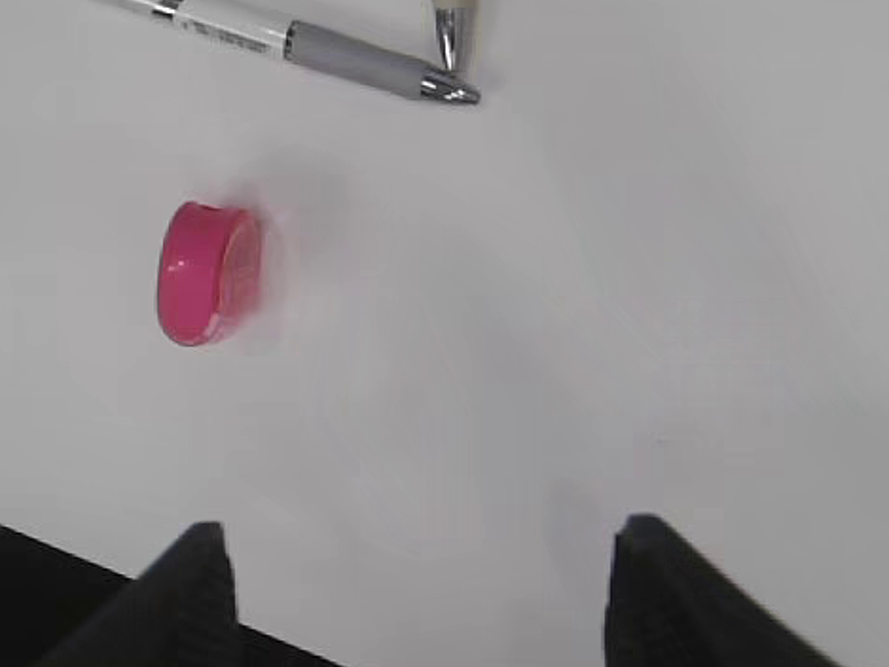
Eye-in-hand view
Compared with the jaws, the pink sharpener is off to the left.
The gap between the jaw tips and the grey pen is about 7.7 inches.
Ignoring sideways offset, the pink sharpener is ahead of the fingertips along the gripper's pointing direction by 5.8 inches.
